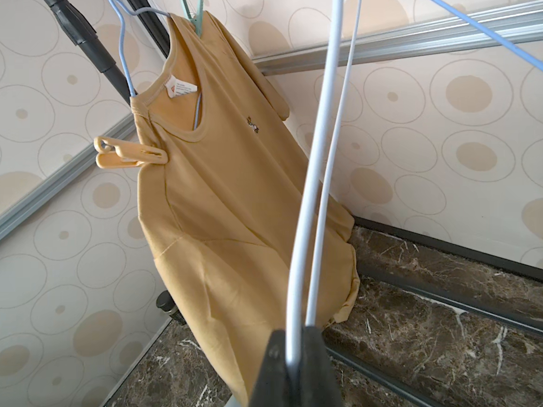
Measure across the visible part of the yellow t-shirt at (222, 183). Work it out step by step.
True span ≈ 50.5 cm
Edges: (211, 15), (237, 398)
Span in pixels = √((237 - 211)² + (398 - 15)²) = 384 px
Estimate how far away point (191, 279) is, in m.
0.283
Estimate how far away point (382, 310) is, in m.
0.599
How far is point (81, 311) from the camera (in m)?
0.723
